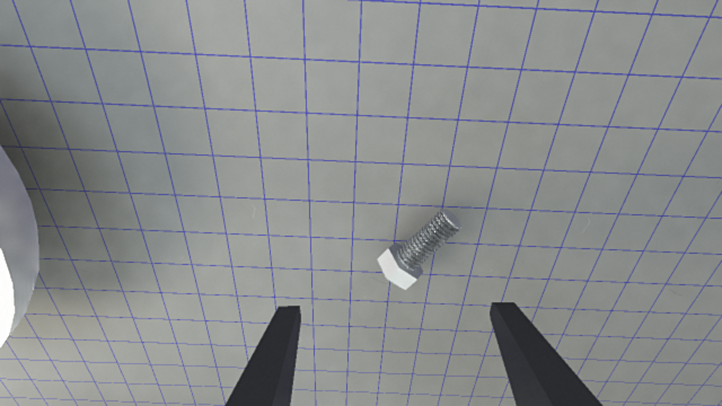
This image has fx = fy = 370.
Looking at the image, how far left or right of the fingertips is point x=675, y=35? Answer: 10 cm right
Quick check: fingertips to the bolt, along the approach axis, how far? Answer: 4 cm
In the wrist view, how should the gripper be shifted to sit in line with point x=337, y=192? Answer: 2 cm left, 2 cm up
